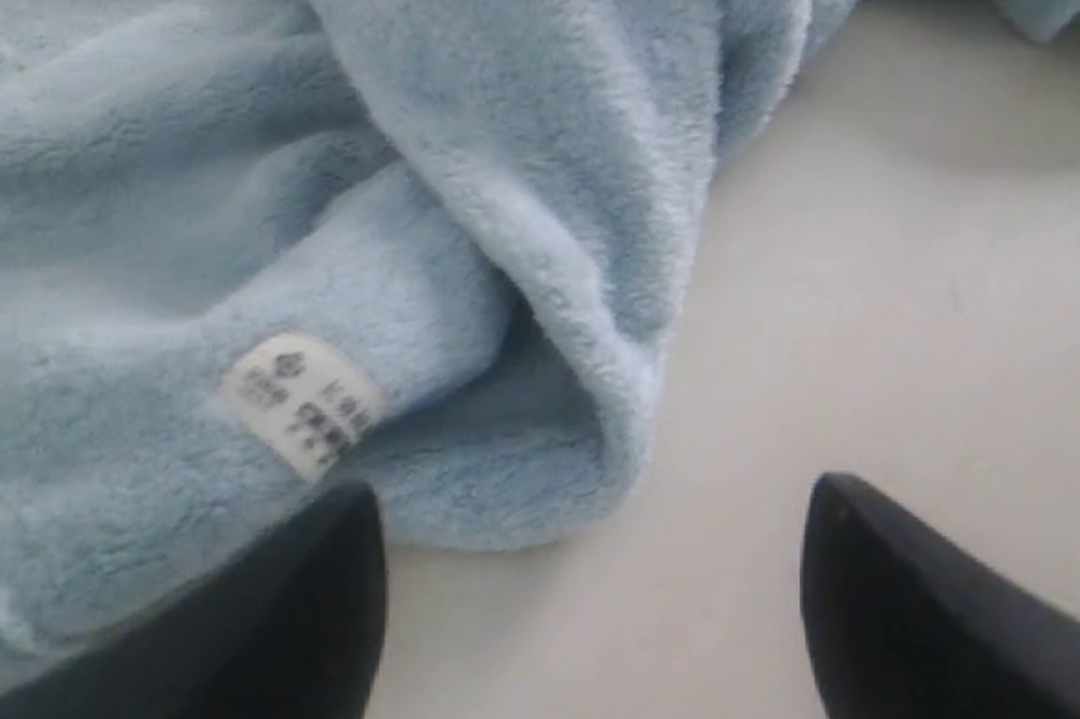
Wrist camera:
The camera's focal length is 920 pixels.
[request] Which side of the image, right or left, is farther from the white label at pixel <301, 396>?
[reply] right
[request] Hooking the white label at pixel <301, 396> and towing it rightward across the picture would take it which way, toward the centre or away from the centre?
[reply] toward the centre
